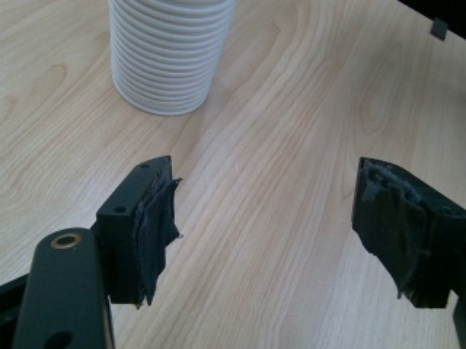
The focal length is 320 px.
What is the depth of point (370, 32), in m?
0.366
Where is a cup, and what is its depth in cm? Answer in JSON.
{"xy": [169, 32], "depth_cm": 16.8}
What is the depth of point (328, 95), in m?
0.285
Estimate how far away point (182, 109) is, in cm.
22.3
